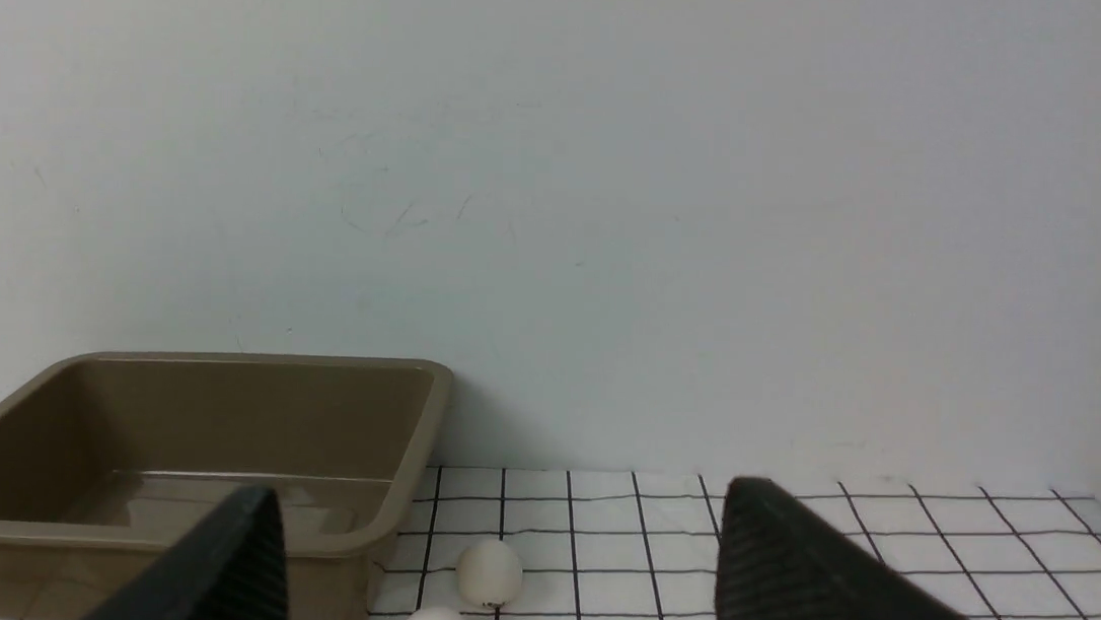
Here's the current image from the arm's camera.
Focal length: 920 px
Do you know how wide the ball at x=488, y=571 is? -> 3.9 cm
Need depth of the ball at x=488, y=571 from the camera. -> 53.9 cm
